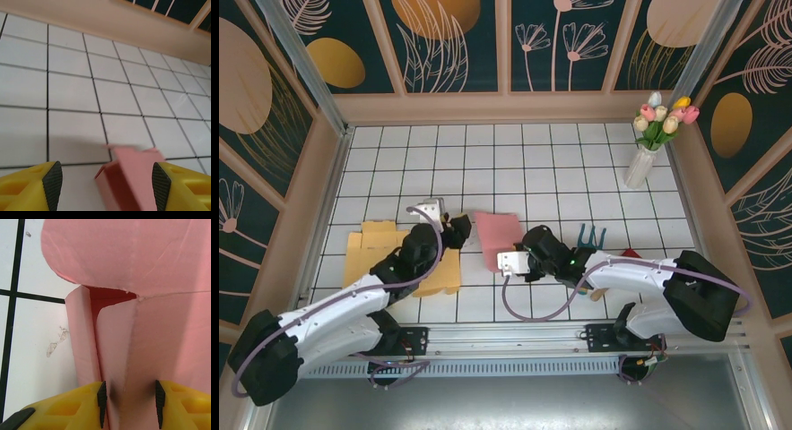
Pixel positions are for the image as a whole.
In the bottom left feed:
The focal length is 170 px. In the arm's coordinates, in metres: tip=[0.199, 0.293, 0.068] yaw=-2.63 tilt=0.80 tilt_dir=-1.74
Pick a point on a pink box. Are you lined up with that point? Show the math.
Pink box: at (171, 320)
Spot straight below the gripper: (131, 390)
Offset right in the image ≈ 0.011 m
Offset up in the image ≈ 0.035 m
Image right, in the arm's axes = (cos(yaw), sin(yaw)) = (cos(-2.63), sin(-2.63)) = (-0.872, -0.490)
Image up, in the arm's axes = (-sin(yaw), cos(yaw)) = (0.490, -0.872)
Move = offset right · image right + offset up · image up = 0.011 · (-0.872, -0.490) + 0.035 · (0.490, -0.872) = (0.008, -0.036) m
Goal = tip + move = (0.199, 0.293) + (0.008, -0.036) = (0.207, 0.257) m
Length of the move = √(0.008² + (-0.036)²) = 0.037 m
Lined up (within 0.02 m)? 0.037 ≥ 0.02, so no
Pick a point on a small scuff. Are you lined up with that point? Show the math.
Small scuff: at (53, 347)
Spot straight below the gripper: (131, 390)
Offset right in the image ≈ -0.031 m
Offset up in the image ≈ 0.024 m
Image right, in the arm's axes = (cos(yaw), sin(yaw)) = (cos(-2.63), sin(-2.63)) = (-0.872, -0.490)
Image up, in the arm's axes = (-sin(yaw), cos(yaw)) = (0.490, -0.872)
Move = offset right · image right + offset up · image up = -0.031 · (-0.872, -0.490) + 0.024 · (0.490, -0.872) = (0.039, -0.006) m
Goal = tip + move = (0.199, 0.293) + (0.039, -0.006) = (0.238, 0.287) m
Length of the move = √(0.039² + (-0.006)²) = 0.039 m
Lined up (within 0.02 m)? 0.039 ≥ 0.02, so no
